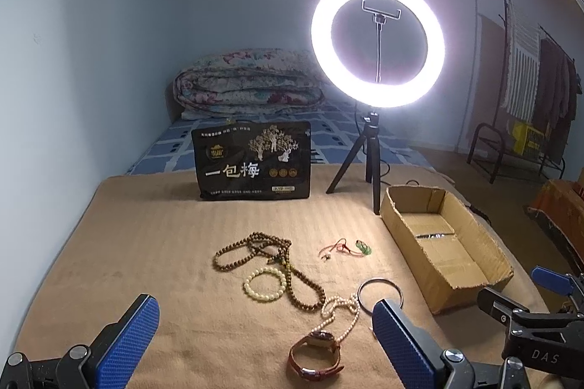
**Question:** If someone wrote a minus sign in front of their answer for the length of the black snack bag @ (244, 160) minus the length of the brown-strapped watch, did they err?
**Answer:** Yes

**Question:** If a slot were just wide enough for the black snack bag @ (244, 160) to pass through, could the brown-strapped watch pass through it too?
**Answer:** Yes

